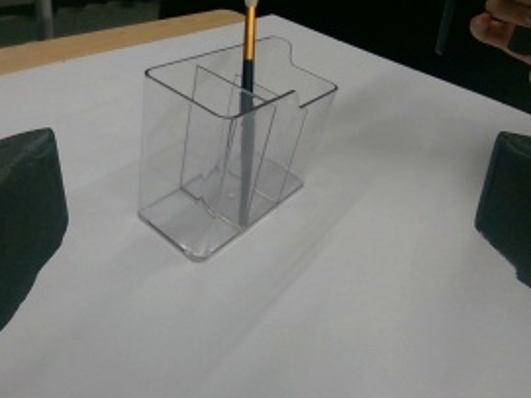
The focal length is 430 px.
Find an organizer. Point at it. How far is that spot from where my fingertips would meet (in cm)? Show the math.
Where the fingertips would meet: pixel (259, 144), depth ≈ 10.8 cm
Organizer: pixel (230, 138), depth ≈ 20.7 cm
Forward = object depth − fingertip depth = 20.7 − 10.8 = 9.9 cm
Right of the fingertips ≈ -1.0 cm
Down from the fingertips ≈ -0.7 cm
Distance = √(forward² + right² + down²) = √(9.9² + (-1.0)² + (-0.7)²) = 10.0 cm
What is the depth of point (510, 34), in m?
0.35
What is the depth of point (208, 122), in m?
0.21
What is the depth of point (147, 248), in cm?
26.0
